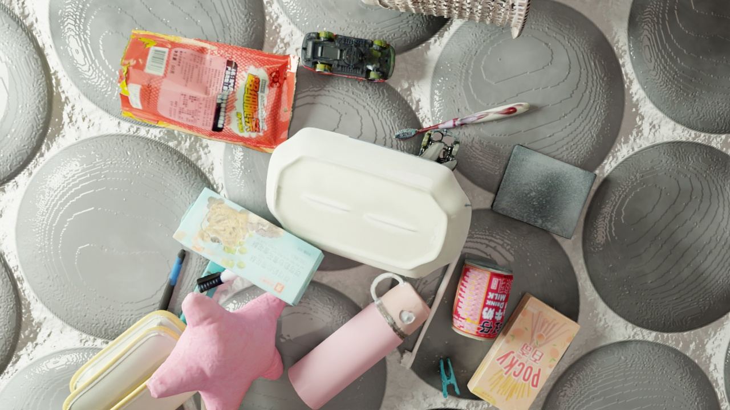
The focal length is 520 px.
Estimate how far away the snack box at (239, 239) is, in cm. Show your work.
Edge pixels: (185, 212), (310, 280)
Actual size across the view ≈ 17.8 cm
Size in the image = √((310 − 185)² + (280 − 212)²) = 142 px
Distance = focal length × actual size ÷ size in the image = 520 × 17.8 ÷ 142 = 65.2 cm
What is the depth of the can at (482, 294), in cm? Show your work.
Edge pixels: (489, 263), (471, 338)
Actual size across the view ≈ 10.2 cm
Size in the image = √((489 − 471)² + (338 − 263)²) = 77 px
Distance = focal length × actual size ÷ size in the image = 520 × 10.2 ÷ 77 = 68.9 cm
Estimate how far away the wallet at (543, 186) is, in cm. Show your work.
Edge pixels: (502, 176), (583, 207)
Actual size across the view ≈ 11.8 cm
Size in the image = √((583 − 502)² + (207 − 176)²) = 87 px
Distance = focal length × actual size ÷ size in the image = 520 × 11.8 ÷ 87 = 70.5 cm
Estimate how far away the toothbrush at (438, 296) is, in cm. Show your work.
Edge pixels: (458, 255), (406, 368)
Actual size across the view ≈ 17.0 cm
Size in the image = √((458 − 406)² + (368 − 255)²) = 124 px
Distance = focal length × actual size ÷ size in the image = 520 × 17.0 ÷ 124 = 71.3 cm
